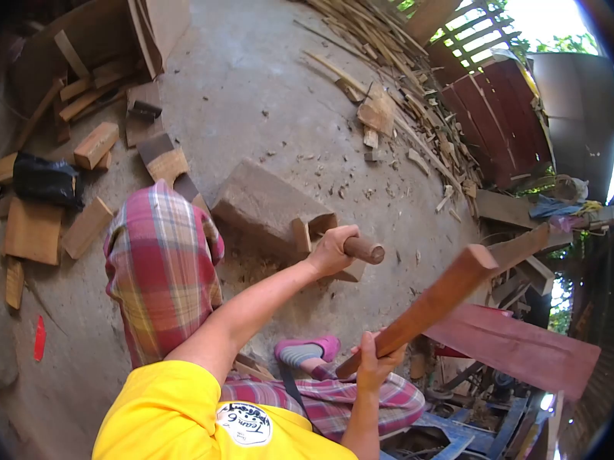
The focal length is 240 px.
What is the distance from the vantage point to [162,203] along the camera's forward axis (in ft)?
0.595

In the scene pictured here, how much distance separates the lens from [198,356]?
20.7 cm

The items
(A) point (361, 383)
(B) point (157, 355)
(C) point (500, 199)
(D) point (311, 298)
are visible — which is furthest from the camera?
(C) point (500, 199)

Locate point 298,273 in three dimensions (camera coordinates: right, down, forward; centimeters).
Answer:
(-1.5, 7.6, 40.1)

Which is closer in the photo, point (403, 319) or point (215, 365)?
point (215, 365)

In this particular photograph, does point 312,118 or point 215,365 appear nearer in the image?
point 215,365

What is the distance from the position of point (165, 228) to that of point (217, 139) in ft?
1.884

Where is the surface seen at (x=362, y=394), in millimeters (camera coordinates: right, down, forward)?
(96, 273, 313)

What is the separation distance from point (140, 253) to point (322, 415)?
454mm

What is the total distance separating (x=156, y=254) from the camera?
170 mm

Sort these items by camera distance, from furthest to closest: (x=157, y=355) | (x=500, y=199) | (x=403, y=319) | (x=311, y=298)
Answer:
(x=500, y=199) > (x=311, y=298) > (x=403, y=319) > (x=157, y=355)

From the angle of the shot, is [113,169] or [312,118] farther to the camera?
[312,118]

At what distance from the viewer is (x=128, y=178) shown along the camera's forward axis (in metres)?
0.508

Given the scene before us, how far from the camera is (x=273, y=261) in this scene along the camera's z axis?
27.76 inches

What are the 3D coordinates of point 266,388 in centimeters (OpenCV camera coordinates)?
(-6.5, 26.5, 32.5)

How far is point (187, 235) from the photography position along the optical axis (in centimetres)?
19.5

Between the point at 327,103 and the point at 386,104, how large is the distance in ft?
1.242

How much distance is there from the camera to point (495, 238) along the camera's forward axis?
1.968 metres

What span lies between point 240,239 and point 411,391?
614 millimetres

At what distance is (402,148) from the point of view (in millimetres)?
1154

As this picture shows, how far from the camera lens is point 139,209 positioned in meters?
0.168

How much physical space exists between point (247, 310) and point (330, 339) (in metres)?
0.535

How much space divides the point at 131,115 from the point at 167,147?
0.571 ft
